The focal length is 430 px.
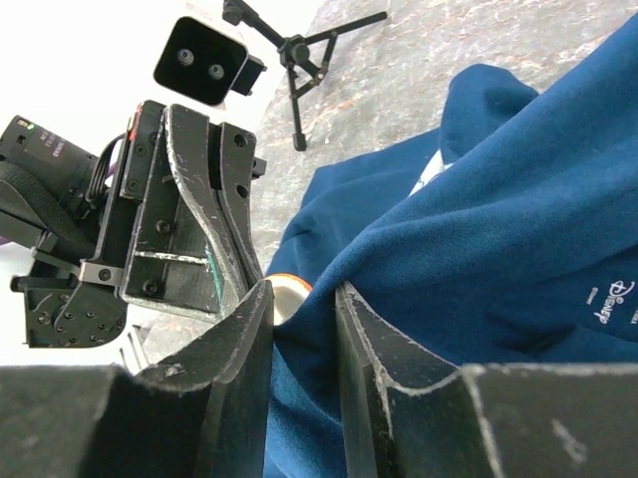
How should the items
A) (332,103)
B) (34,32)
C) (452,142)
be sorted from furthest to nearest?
(34,32) → (332,103) → (452,142)

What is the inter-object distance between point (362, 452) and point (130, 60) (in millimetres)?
704

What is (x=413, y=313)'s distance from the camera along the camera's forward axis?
0.169 meters

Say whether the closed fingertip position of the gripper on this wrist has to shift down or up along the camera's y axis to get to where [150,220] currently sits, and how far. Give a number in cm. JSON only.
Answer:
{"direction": "up", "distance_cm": 2.6}

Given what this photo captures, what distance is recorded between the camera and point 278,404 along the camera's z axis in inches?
5.31

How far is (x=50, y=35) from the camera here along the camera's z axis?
58.3cm

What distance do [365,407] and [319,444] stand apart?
0.074 meters

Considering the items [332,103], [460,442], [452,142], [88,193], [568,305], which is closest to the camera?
[460,442]

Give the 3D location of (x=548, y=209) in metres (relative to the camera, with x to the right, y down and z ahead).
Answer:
(0.087, -0.011, 0.165)

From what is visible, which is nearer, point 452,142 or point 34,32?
point 452,142

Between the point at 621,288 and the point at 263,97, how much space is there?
0.617 m

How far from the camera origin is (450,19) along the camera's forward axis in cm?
41.8

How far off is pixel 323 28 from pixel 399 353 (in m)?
0.663

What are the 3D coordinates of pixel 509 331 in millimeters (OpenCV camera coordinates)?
(90, 44, 206)

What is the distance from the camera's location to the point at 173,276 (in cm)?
19.7

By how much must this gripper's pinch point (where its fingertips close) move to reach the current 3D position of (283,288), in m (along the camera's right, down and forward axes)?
(-0.008, 0.001, 0.008)

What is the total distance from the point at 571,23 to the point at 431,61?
0.129 meters

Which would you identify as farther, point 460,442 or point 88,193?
point 88,193

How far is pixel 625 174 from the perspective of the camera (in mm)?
178

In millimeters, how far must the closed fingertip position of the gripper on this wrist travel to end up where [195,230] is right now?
69

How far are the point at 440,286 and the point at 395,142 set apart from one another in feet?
0.852

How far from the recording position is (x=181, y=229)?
0.672 feet

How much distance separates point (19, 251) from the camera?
29.2cm

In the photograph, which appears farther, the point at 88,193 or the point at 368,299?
the point at 88,193

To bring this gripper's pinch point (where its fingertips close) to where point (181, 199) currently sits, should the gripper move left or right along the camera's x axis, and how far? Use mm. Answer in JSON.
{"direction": "left", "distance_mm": 63}

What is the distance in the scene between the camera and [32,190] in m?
0.244

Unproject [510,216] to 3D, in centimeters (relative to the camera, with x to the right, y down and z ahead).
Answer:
(7.2, -0.8, 16.2)
